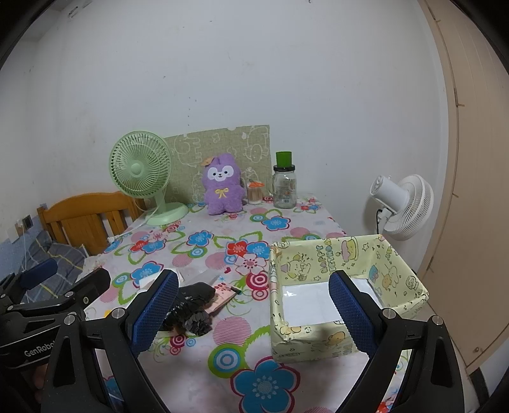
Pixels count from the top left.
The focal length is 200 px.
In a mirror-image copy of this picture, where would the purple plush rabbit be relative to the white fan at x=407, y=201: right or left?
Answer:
right
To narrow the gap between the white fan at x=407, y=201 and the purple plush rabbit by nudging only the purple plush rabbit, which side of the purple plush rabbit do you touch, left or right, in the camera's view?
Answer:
left
